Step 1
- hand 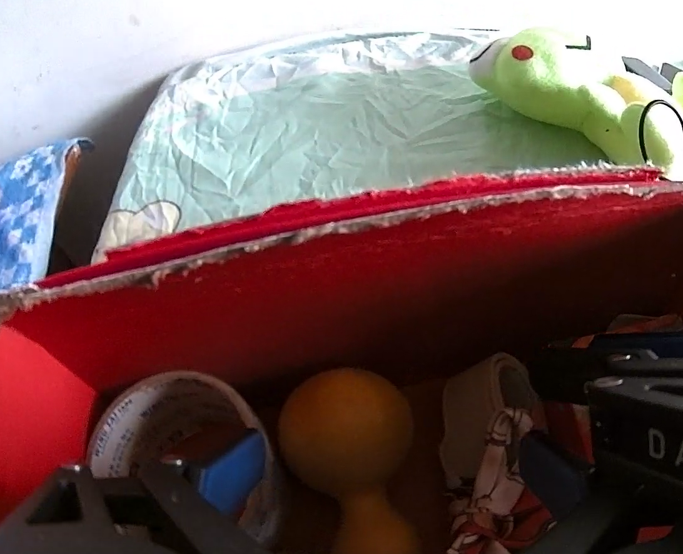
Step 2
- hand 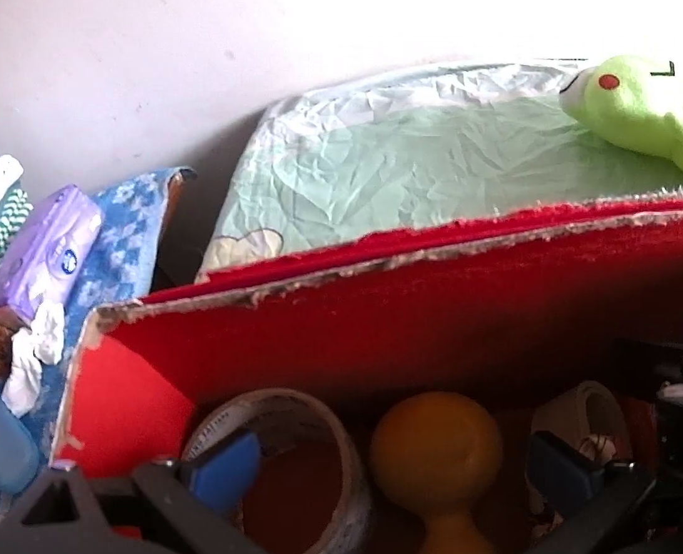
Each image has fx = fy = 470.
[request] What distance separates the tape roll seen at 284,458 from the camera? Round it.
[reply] 23 cm
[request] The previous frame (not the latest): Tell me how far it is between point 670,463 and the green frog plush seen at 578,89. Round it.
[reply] 30 cm
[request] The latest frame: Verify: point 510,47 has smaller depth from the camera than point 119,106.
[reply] Yes
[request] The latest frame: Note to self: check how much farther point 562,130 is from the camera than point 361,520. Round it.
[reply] 19 cm
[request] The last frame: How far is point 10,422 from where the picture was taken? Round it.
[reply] 31 cm
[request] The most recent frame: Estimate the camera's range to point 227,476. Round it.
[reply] 11 cm
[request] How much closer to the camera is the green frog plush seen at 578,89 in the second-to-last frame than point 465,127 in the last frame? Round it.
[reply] 11 cm
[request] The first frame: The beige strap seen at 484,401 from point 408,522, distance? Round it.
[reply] 6 cm
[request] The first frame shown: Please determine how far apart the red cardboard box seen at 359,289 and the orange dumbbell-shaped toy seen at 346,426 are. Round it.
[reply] 5 cm
